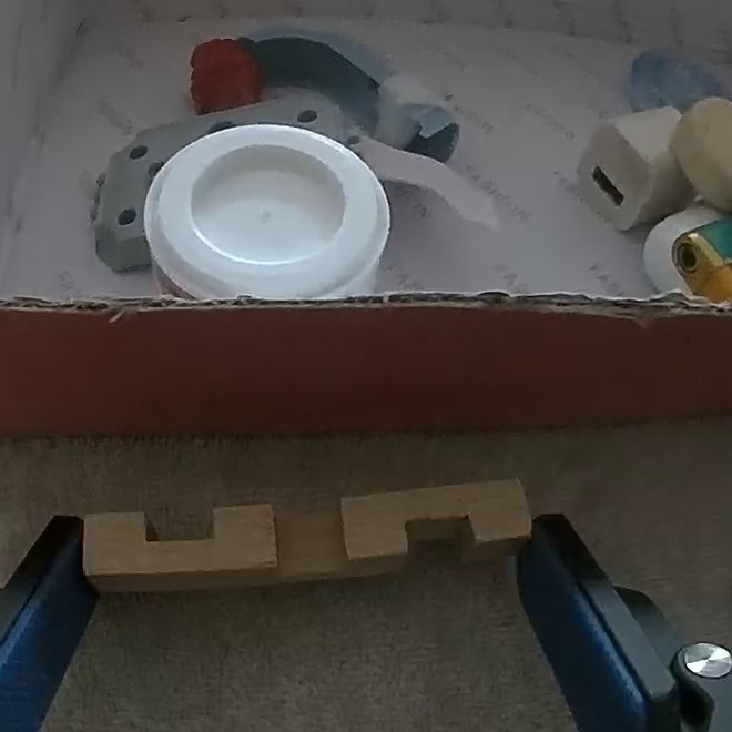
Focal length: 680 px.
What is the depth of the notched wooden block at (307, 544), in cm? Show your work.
Physical size: about 1.3 cm
Edge pixels: (304, 507), (311, 583)
Apparent size = sqrt((311 - 304)^2 + (583 - 507)^2) = 76 px
Depth = focal length * physical size / apparent size = 680 * 1.3 / 76 = 11.6 cm
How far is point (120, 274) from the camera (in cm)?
15.9
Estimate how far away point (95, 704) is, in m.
0.108
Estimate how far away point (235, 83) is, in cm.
18.2
